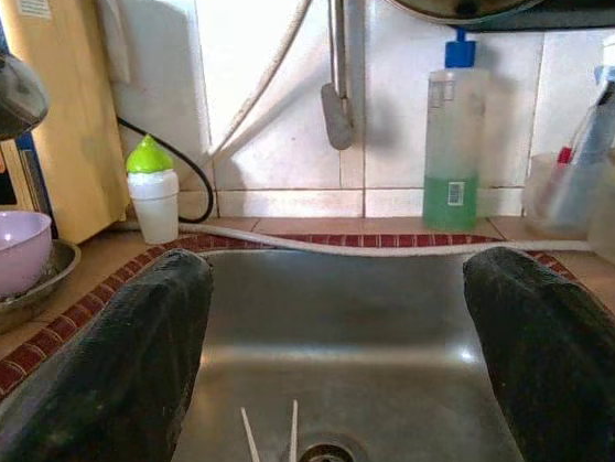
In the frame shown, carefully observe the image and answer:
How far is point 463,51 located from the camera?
17.66 inches

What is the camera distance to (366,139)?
531 millimetres

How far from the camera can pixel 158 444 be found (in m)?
0.069

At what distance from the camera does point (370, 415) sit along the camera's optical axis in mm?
445

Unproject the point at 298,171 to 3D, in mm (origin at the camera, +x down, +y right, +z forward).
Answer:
(-74, -12, 553)

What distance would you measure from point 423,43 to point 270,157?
21.8 centimetres

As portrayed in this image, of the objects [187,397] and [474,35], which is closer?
[187,397]

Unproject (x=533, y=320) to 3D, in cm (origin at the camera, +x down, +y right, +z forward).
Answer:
(1.5, 3.8, 7.4)

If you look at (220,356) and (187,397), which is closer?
(187,397)

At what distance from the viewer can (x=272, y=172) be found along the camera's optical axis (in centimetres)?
55.7

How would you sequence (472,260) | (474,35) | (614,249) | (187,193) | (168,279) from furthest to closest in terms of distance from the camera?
(187,193), (474,35), (614,249), (472,260), (168,279)

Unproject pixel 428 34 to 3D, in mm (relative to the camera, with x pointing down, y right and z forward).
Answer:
(-216, 133, 488)

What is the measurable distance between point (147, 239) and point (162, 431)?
0.450m

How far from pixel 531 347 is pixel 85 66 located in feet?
1.665

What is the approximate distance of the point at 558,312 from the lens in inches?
2.75

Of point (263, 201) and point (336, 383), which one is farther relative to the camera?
point (263, 201)

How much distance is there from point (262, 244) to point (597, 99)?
34.8 centimetres

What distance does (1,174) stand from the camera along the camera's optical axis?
1.355ft

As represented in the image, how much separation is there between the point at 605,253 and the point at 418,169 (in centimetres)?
21.6

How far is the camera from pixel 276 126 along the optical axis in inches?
21.18

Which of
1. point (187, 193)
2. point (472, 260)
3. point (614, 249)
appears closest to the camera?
point (472, 260)

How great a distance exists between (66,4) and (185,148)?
19.1 centimetres

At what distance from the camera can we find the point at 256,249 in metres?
0.493
